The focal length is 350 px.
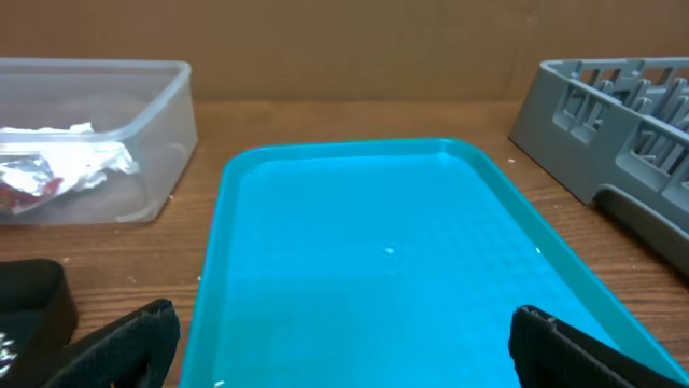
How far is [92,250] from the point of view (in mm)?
300

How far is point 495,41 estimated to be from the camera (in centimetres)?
55.0

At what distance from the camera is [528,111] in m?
0.454

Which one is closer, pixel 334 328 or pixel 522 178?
pixel 334 328

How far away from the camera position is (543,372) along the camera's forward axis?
8.2cm

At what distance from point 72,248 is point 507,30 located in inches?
24.57

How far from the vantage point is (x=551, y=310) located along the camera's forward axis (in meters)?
0.263

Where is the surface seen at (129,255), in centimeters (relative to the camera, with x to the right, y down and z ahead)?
(-18.5, 5.2, 29.6)

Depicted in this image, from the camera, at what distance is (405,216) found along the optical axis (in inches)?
13.63

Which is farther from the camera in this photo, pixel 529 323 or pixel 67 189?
pixel 67 189

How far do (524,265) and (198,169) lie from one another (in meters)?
0.354

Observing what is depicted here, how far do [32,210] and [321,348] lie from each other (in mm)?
279

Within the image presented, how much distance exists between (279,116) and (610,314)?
0.450m

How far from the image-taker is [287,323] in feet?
0.813

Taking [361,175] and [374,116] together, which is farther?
[374,116]

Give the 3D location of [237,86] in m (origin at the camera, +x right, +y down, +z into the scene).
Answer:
(-0.175, -0.175, 0.563)

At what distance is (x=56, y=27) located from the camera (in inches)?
19.60

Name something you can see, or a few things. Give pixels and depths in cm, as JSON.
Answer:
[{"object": "teal tray", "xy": [376, 237], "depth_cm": 32.1}]
